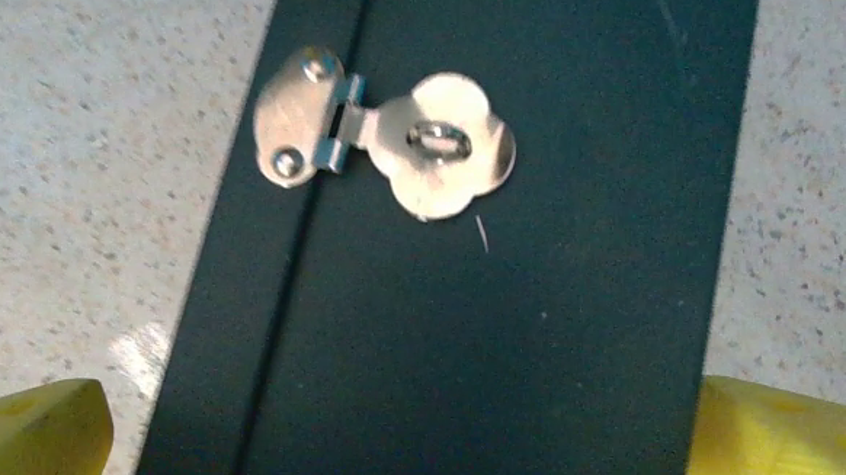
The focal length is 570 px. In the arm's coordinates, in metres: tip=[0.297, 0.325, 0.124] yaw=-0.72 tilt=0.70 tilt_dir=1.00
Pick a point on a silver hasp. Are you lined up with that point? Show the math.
Silver hasp: at (383, 140)
Going straight down, the gripper lands at: (391, 407)
Offset right in the picture ~ 0.001 m
Offset up in the picture ~ 0.041 m
Picture right, in the arm's axes = (cos(yaw), sin(yaw)) = (cos(-0.72), sin(-0.72)) = (0.752, -0.659)
Picture up, in the arm's axes = (-sin(yaw), cos(yaw)) = (0.659, 0.752)
Move = offset right * picture right + offset up * picture up = 0.001 * (0.752, -0.659) + 0.041 * (0.659, 0.752) = (0.028, 0.030) m
Target = tip + move = (0.297, 0.325) + (0.028, 0.030) = (0.325, 0.355) m
Distance to move = sqrt(0.028**2 + 0.030**2) = 0.041 m
Lined up (within 0.02 m)? 0.041 >= 0.02, so no
